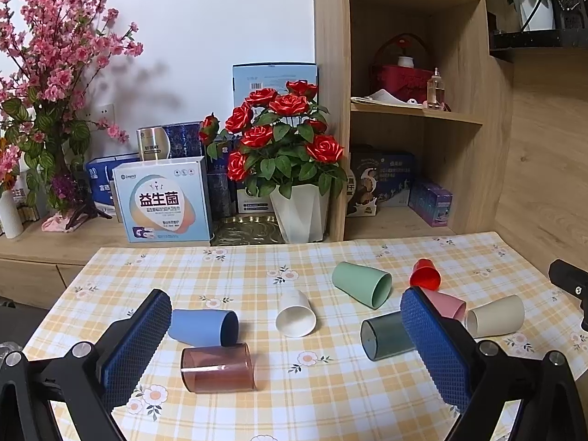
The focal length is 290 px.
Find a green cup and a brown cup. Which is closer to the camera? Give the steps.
Green cup: at (369, 285), depth ≈ 47.5 cm
Brown cup: at (208, 369), depth ≈ 31.5 cm
Compare the depths: 31.5 < 47.5
Closer: brown cup
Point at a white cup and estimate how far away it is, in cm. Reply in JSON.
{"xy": [295, 321], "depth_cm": 43.6}
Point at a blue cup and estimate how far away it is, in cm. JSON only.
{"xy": [192, 327], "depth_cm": 38.5}
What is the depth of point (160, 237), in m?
0.790
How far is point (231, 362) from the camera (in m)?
0.321
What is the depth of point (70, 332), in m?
0.392
